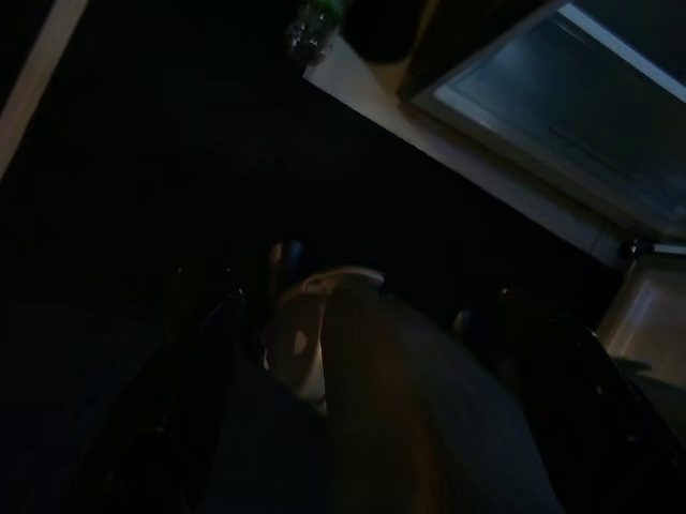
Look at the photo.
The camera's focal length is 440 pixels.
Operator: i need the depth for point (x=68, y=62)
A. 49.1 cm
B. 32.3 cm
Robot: A. 49.1 cm
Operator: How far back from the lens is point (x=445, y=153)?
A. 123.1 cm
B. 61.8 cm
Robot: B. 61.8 cm
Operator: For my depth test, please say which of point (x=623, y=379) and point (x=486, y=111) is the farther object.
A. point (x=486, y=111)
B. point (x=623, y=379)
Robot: A. point (x=486, y=111)
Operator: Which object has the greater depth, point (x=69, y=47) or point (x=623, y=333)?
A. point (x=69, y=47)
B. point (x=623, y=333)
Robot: B. point (x=623, y=333)
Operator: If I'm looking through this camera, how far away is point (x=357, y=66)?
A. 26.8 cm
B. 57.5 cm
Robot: B. 57.5 cm
